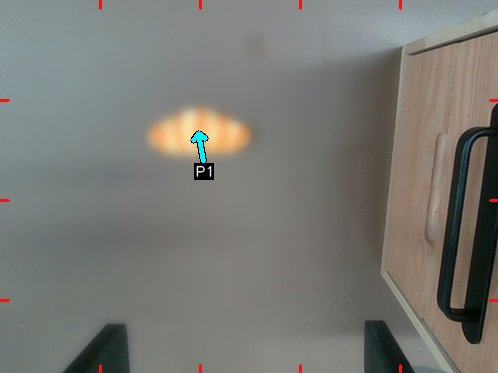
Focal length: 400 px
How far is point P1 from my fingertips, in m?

~0.401 m.

